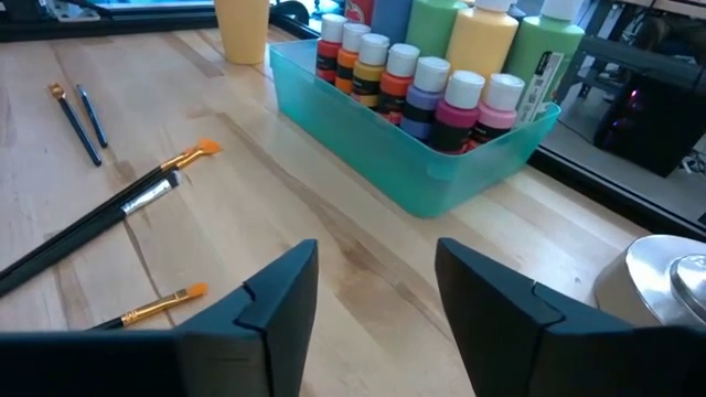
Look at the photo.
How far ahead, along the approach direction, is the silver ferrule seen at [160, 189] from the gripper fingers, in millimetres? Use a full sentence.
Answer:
The forward offset of the silver ferrule seen at [160, 189] from the gripper's fingertips along the gripper's pointing direction is 166 millimetres.
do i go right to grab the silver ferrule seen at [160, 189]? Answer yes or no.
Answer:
no
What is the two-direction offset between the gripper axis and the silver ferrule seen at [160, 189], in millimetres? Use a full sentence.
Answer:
To center the silver ferrule seen at [160, 189] on the tool axis, the gripper moves 159 millimetres to the left and 38 millimetres down.
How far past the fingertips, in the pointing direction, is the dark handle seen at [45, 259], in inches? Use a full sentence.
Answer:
Moving straight along its axis, the tool tip reaches the level of the dark handle seen at [45, 259] after 3.6 inches.
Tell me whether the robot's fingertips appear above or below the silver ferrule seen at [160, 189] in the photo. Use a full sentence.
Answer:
In the photo, the robot's fingertips are below the silver ferrule seen at [160, 189].
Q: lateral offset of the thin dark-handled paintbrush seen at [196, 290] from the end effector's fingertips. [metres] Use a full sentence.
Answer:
The left/right displacement of the thin dark-handled paintbrush seen at [196, 290] relative to the tool tip is 0.103 metres to the left.
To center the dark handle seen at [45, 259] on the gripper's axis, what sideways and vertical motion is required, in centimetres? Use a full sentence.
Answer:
The sideways and vertical offset from the gripper's axis to the dark handle seen at [45, 259] is 19.6 centimetres to the left and 5.7 centimetres down.
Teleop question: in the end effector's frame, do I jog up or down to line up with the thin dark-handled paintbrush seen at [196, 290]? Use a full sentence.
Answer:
In the end effector's frame, the vertical direction toward the thin dark-handled paintbrush seen at [196, 290] is down.
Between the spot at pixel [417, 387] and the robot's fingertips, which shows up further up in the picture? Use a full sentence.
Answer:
In the picture, the robot's fingertips appear further up.
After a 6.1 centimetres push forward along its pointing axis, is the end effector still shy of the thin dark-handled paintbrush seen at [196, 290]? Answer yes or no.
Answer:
yes
